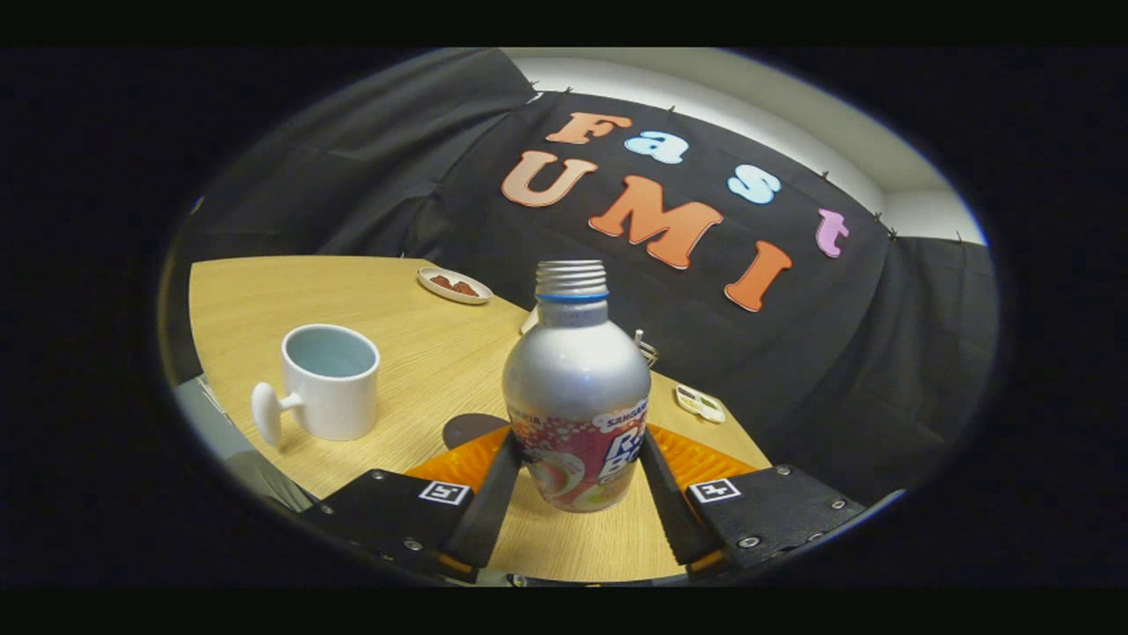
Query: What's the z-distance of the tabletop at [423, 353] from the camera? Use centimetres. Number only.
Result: 38.7
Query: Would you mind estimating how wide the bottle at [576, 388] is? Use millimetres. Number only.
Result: 62
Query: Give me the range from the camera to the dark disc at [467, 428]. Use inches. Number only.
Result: 11.0
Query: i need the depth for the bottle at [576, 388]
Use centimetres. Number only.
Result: 10.1
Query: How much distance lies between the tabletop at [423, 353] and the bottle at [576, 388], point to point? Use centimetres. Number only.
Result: 36.7
